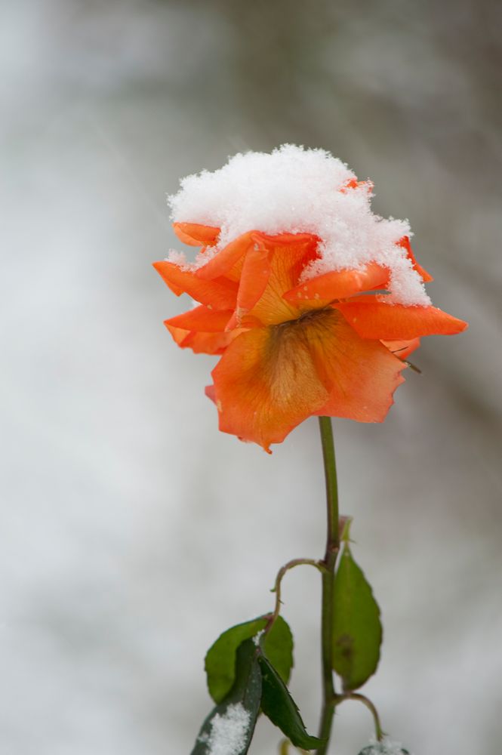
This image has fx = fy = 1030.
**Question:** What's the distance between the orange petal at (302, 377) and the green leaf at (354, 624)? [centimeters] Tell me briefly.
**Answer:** Around 8.4 cm.

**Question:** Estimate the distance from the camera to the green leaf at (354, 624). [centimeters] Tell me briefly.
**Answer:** Estimated at 28.2 cm.

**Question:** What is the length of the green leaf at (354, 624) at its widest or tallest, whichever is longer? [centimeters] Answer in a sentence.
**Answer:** It measures roughly 3.9 cm.

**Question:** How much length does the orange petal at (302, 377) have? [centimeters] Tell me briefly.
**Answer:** Approximately 4.3 cm.

